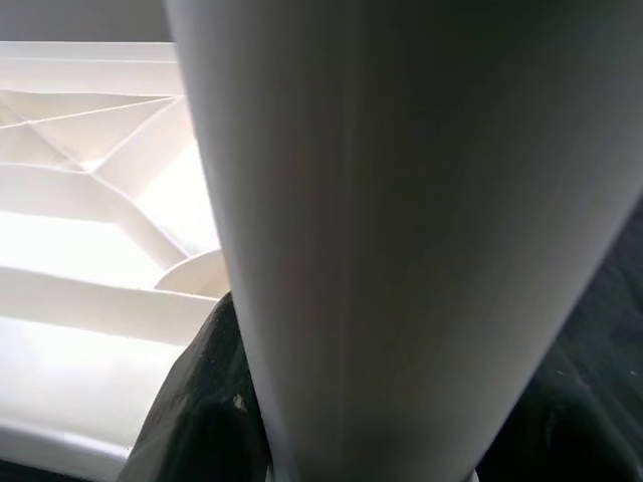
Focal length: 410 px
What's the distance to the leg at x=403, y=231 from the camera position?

47mm

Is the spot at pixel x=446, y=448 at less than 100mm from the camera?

yes

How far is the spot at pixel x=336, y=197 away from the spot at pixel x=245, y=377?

32mm

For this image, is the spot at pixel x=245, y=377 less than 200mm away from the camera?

yes

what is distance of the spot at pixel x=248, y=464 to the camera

61mm

